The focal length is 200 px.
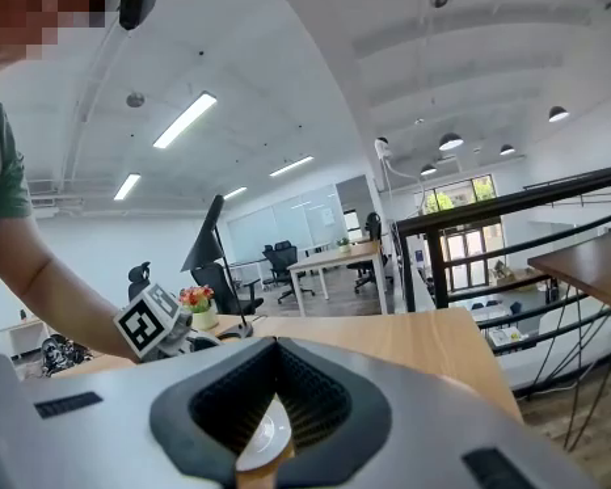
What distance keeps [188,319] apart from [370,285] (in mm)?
3382

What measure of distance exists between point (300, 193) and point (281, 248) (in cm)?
255.0

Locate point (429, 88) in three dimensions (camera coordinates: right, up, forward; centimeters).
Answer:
(285.9, 341.1, 344.3)

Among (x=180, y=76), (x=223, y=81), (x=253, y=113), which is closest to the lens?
(x=180, y=76)

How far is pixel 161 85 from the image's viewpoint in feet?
6.363

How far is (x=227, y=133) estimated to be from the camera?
3.831m

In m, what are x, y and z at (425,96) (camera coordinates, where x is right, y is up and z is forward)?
(2.894, 3.398, 3.712)

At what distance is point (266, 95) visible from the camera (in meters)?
3.063

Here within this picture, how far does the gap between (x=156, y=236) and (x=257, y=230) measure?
317.9 centimetres

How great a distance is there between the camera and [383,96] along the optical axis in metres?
3.701

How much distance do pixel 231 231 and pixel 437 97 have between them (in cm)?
733.6

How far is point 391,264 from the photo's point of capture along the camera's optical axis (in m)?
4.154

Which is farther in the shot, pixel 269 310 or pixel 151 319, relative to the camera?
pixel 269 310

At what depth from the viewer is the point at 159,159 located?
12.117 ft

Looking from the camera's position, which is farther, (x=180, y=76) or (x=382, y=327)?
(x=180, y=76)

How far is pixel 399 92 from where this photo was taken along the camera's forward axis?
141.05 inches

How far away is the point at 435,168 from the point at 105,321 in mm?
7670

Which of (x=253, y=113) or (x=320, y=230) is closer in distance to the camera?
(x=253, y=113)

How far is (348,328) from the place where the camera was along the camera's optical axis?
57.3 centimetres

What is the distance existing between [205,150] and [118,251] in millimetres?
3456

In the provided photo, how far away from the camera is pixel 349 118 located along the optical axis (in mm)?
4519

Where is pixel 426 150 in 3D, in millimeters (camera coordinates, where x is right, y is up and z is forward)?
(4438, 3349, 6341)

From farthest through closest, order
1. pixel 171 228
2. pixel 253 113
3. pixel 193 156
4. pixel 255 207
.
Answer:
pixel 255 207
pixel 171 228
pixel 193 156
pixel 253 113
